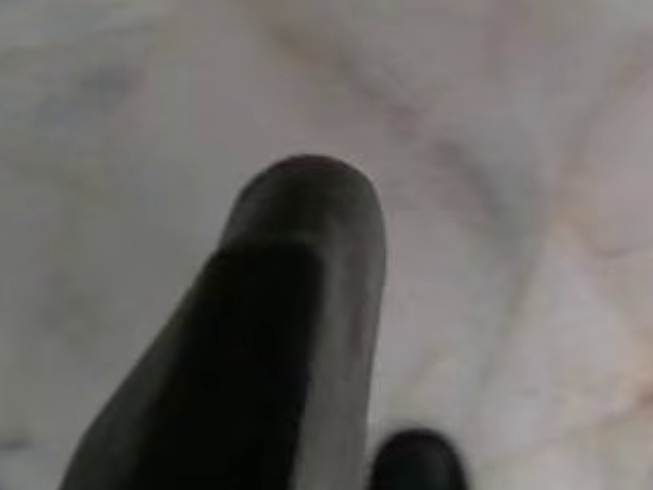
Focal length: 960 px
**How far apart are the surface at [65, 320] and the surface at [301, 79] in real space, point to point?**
roughly 229 mm

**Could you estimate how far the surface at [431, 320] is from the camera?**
roughly 634 mm

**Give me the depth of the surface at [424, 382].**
roughly 633 mm

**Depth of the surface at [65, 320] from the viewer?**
roughly 682 mm

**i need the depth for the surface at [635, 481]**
roughly 602 mm

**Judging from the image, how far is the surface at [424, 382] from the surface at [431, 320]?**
roughly 40 mm

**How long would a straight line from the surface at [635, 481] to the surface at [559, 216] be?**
roughly 176 mm

